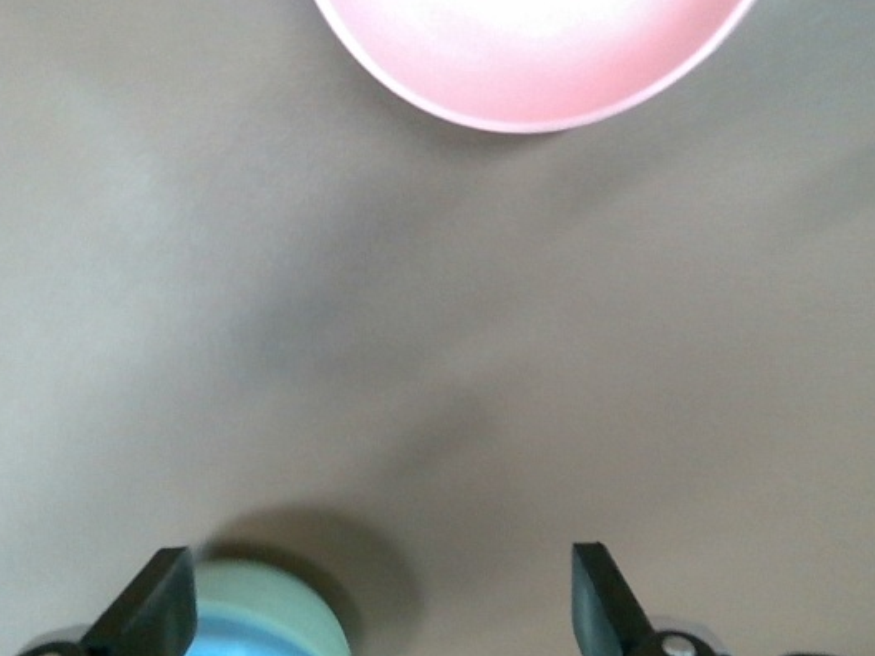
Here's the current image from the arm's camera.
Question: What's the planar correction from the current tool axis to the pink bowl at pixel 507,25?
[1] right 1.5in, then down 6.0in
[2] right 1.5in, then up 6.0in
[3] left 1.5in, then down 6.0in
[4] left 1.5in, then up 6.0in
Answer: 2

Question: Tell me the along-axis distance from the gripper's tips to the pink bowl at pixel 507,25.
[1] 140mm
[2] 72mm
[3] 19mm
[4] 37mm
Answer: 2

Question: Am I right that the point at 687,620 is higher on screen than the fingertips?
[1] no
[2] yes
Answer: 1

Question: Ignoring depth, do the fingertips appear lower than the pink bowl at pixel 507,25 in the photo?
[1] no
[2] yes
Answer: 2

